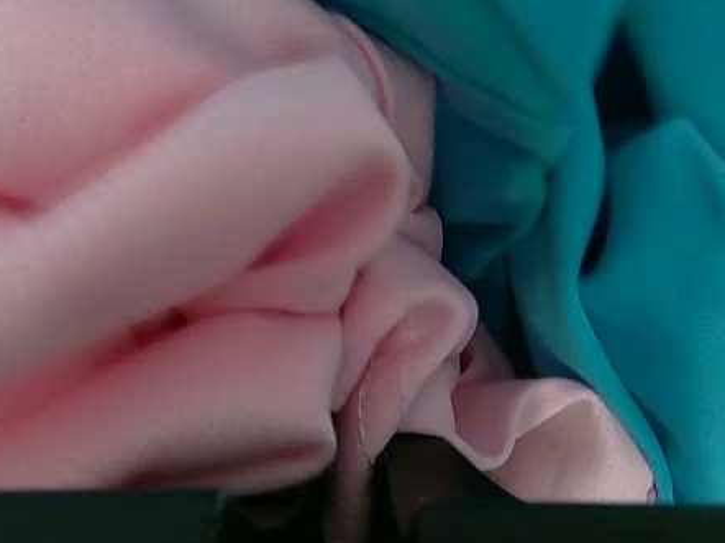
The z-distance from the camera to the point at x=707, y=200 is 4 in.
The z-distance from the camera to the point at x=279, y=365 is 3 in.
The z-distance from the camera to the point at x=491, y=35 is 3 in.
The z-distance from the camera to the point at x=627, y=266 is 4 in.
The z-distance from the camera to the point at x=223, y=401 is 3 in.
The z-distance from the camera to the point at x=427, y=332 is 4 in.
